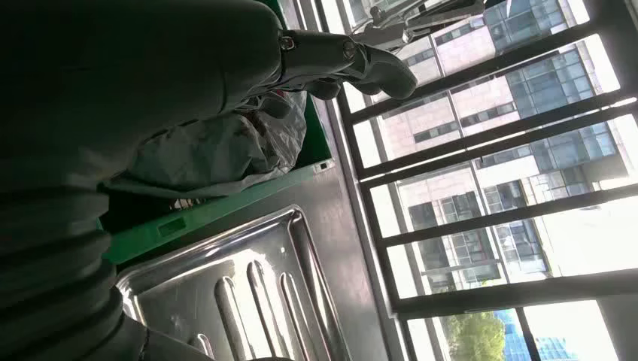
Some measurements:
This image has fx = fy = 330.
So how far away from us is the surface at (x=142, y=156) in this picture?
0.255 m
